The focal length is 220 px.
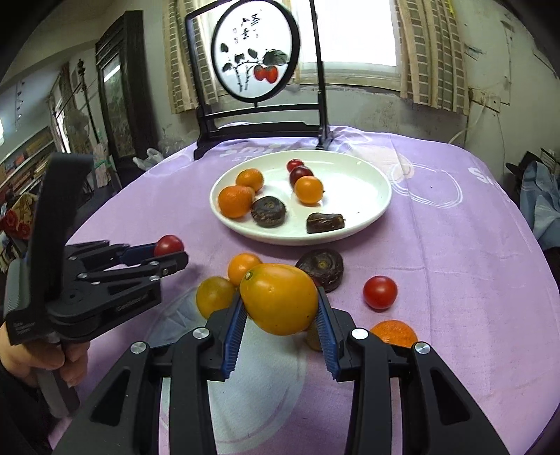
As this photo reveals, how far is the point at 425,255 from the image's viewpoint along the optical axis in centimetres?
20.5

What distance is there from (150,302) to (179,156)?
56.2 cm

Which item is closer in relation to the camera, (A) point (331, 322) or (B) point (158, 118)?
(A) point (331, 322)

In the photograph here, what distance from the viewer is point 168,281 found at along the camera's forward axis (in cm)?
22.3

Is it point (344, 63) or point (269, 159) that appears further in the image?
point (344, 63)

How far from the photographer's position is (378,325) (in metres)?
0.137

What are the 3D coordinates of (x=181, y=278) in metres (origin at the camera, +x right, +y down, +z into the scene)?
(-0.114, 0.046, 0.225)

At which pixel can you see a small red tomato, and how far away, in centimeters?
(380, 292), 16.3 centimeters

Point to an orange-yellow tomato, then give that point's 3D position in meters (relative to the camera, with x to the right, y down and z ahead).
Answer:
[278,298], at (-0.001, 0.028, 0.098)

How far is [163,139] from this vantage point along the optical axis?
4.501 feet

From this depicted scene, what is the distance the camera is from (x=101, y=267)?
14.5cm

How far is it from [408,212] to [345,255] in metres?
0.125

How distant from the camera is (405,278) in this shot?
0.190 m

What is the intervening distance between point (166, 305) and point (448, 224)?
0.362 metres

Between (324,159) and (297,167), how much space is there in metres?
0.096

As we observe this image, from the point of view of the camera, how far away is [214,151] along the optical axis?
557 mm

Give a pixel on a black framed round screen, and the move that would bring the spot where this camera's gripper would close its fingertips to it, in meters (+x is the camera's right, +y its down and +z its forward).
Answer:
(255, 58), offset (-0.062, -0.455, 0.241)

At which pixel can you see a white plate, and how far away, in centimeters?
(364, 186), 31.1 centimeters

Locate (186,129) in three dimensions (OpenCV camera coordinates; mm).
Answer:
(-669, -771, 1279)

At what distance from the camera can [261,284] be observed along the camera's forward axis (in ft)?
0.336

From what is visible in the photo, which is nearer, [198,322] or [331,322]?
[331,322]
